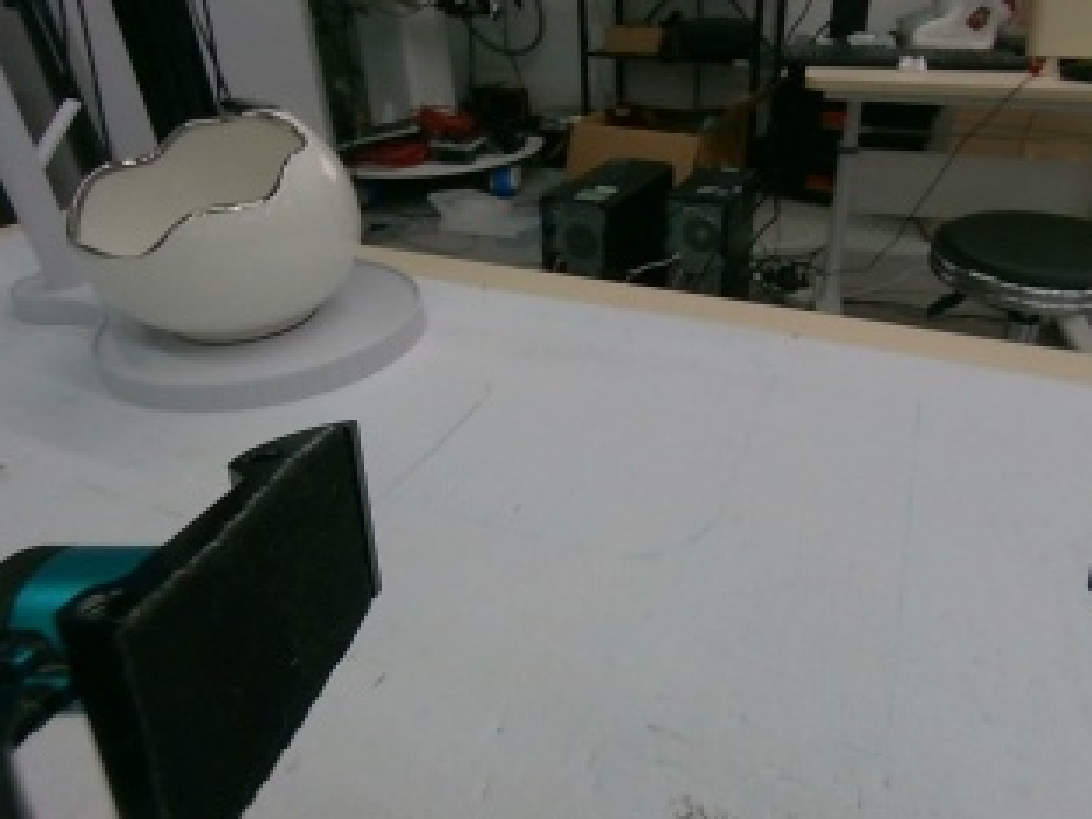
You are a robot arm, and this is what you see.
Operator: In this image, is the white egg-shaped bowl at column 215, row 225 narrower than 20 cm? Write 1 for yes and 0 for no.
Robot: 1
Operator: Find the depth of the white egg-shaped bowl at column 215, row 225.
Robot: Relative to the camera, the white egg-shaped bowl at column 215, row 225 sits at a depth of 33.6 cm.
